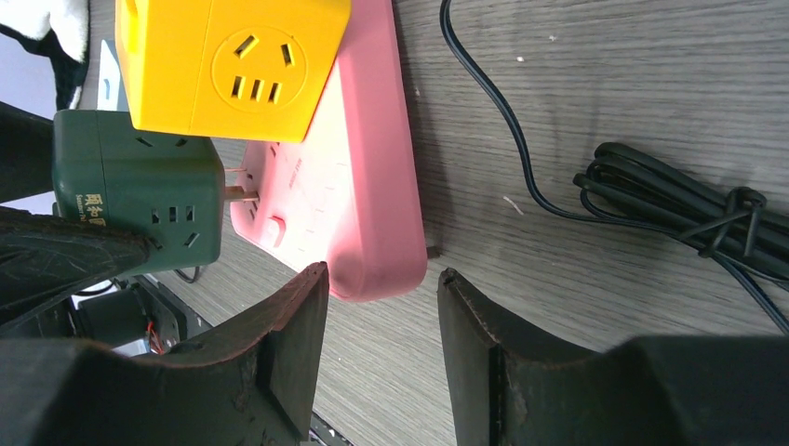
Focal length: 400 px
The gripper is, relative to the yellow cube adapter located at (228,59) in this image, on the right.
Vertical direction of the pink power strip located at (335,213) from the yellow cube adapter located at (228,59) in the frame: down
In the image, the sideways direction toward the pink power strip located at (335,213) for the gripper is left.
